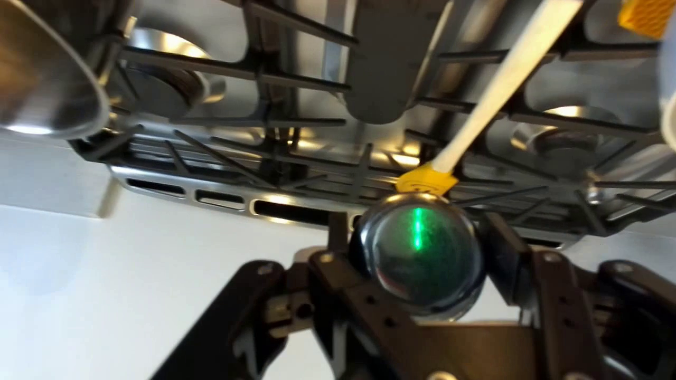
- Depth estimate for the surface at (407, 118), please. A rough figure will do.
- 41 centimeters
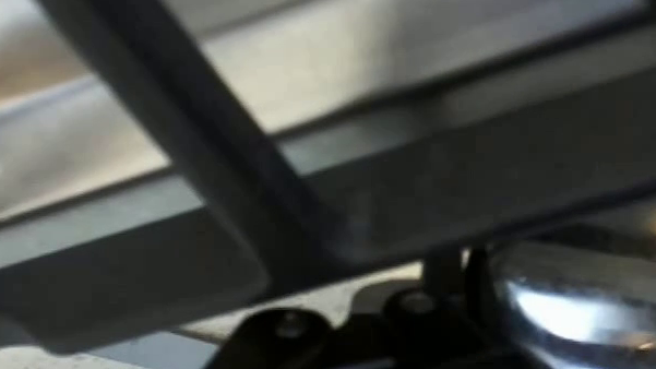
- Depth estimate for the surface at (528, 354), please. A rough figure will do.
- 14 centimeters
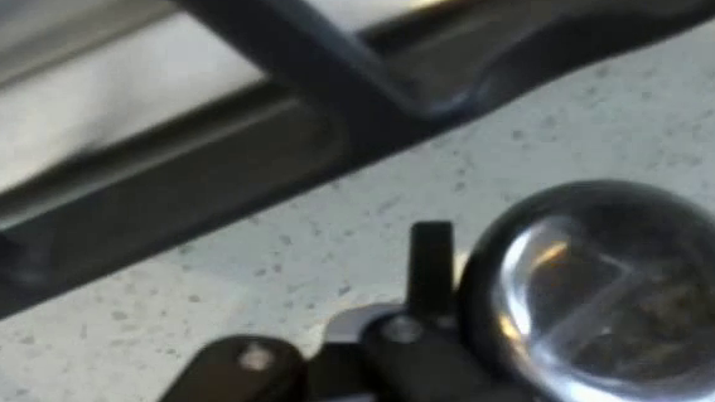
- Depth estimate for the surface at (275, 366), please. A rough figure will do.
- 12 centimeters
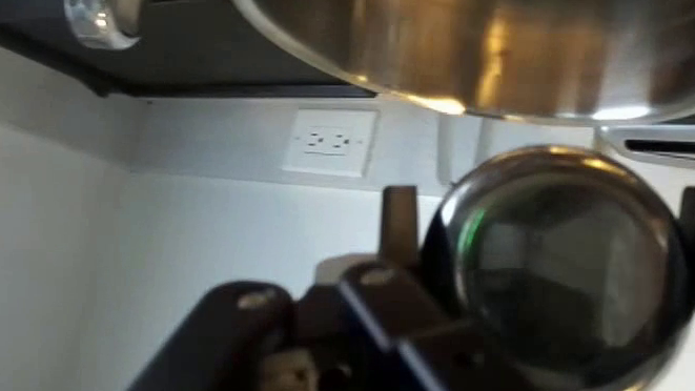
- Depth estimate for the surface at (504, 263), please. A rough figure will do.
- 15 centimeters
